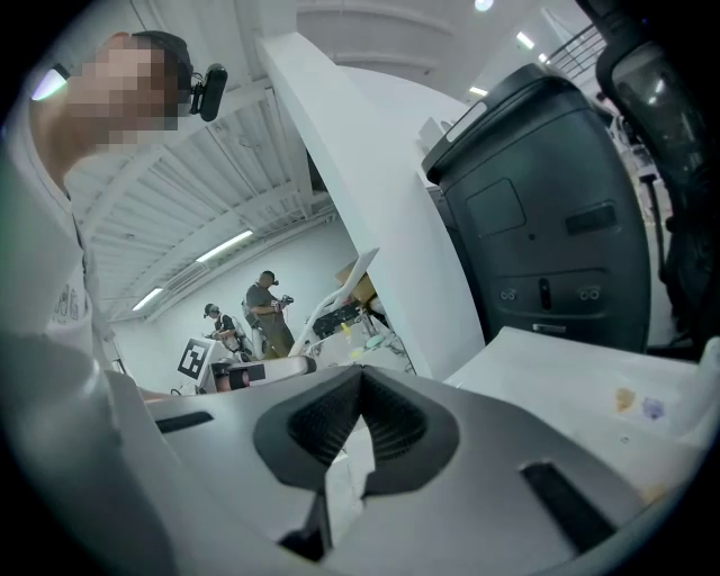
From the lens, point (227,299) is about 332.7 cm away.
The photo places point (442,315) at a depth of 46.9 cm.
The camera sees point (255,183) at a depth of 216.7 cm.
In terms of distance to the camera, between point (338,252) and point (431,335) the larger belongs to point (338,252).
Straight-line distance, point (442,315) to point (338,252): 342.1 cm.
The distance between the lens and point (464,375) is 31.4 cm.
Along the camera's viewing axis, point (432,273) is 46.2 cm out.
